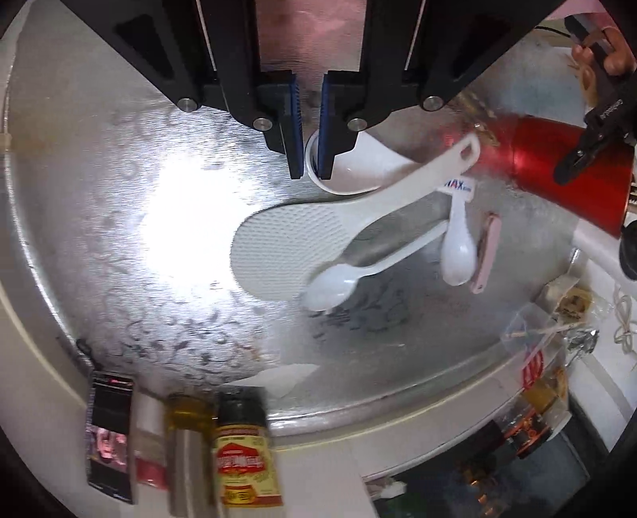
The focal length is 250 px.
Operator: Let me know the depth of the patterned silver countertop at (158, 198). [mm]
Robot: 128 mm.
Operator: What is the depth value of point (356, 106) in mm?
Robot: 71 mm.
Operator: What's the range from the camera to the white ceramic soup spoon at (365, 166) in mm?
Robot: 145 mm.
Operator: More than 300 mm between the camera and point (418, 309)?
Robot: No.
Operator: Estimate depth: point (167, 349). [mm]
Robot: 181 mm.
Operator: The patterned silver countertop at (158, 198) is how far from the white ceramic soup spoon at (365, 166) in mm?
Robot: 131 mm.
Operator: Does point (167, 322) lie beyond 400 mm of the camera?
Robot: No.
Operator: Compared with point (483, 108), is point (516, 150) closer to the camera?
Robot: No.
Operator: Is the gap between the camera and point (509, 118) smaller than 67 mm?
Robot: No.
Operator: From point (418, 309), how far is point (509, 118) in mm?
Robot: 215 mm.
